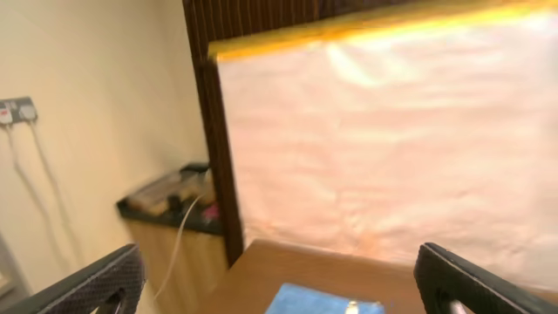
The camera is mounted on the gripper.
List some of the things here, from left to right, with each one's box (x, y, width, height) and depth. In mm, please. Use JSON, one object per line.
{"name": "wall power socket", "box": [0, 97, 37, 27], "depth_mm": 1128}
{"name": "white power cable", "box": [6, 125, 63, 148], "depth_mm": 1174}
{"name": "white power cable", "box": [29, 120, 55, 146], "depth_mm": 1330}
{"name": "wooden cabinet", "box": [126, 221, 102, 93], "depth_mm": 1323}
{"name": "white paper sheet", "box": [219, 13, 339, 277], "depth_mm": 780}

